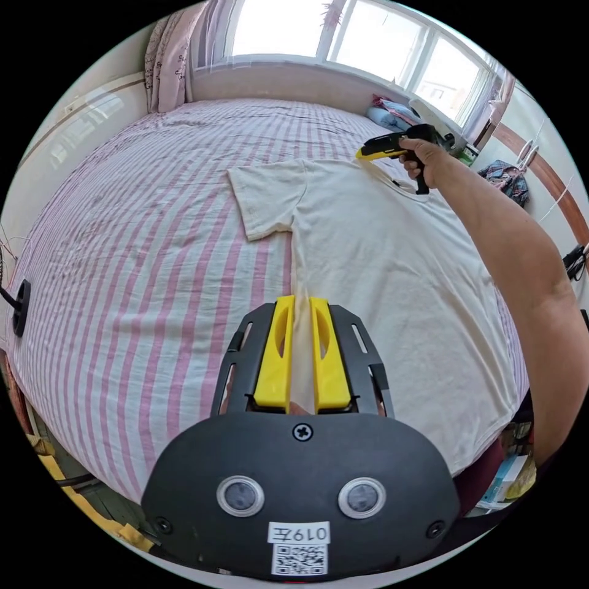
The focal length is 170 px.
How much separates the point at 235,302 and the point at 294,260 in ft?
0.260

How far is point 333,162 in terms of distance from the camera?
307 millimetres

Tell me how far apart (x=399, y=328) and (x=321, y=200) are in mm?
217

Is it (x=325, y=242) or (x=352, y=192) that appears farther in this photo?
(x=352, y=192)

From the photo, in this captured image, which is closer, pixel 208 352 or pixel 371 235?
pixel 208 352

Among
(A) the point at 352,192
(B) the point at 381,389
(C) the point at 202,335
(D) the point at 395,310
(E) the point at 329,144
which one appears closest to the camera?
(B) the point at 381,389

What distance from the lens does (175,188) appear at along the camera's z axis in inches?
8.96

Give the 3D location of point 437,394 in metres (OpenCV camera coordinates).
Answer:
(0.170, 0.116, 0.149)

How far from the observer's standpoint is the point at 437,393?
150mm

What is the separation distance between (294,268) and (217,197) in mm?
182

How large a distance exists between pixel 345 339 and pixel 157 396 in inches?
7.18

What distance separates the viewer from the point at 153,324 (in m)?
0.148

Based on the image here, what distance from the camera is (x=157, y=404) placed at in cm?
11.6

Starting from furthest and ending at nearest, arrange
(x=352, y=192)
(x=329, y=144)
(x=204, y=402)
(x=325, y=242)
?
(x=329, y=144) > (x=352, y=192) > (x=325, y=242) > (x=204, y=402)

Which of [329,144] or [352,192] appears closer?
[352,192]

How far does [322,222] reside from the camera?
0.226 meters

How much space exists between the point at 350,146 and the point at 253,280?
0.533 meters

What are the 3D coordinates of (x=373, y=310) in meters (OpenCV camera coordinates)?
(0.086, 0.013, 0.183)

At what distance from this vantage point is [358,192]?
27.0 cm

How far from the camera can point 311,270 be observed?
0.635ft

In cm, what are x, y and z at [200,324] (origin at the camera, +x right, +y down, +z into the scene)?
(-9.9, 2.6, 15.8)

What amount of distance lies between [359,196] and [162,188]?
365 millimetres

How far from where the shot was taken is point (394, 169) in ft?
1.223
